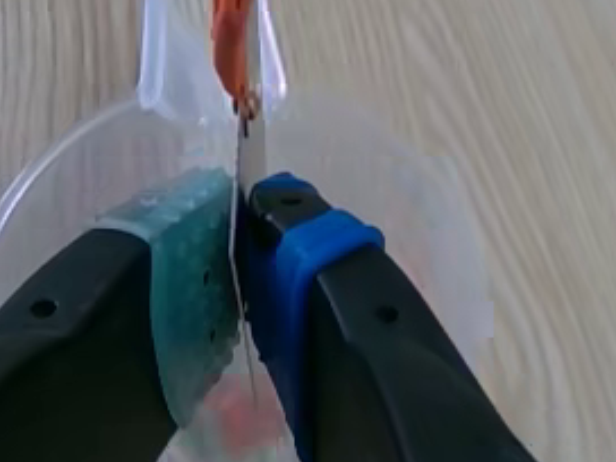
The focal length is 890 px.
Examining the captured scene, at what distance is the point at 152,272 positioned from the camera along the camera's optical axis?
0.105 metres

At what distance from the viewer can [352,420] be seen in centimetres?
8.7

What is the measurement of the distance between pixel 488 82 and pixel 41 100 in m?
0.142

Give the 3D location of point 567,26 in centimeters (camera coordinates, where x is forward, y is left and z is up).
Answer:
(29.0, -8.6, 6.8)

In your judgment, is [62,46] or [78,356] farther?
[62,46]

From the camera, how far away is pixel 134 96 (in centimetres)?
28.0

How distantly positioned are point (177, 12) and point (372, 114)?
0.074 metres

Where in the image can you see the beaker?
(41,193)

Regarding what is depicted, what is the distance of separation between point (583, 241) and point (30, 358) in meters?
0.209

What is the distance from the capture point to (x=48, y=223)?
0.860ft

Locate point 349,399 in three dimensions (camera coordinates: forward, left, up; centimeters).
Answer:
(8.7, -0.4, -1.6)

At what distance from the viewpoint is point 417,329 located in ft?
0.288

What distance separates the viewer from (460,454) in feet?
0.228

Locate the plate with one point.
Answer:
(87,204)

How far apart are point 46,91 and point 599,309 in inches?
7.12

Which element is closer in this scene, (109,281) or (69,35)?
(109,281)

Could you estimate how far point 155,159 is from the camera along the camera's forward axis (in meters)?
0.269

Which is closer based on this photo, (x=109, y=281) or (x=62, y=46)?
(x=109, y=281)

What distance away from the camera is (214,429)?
0.237 m
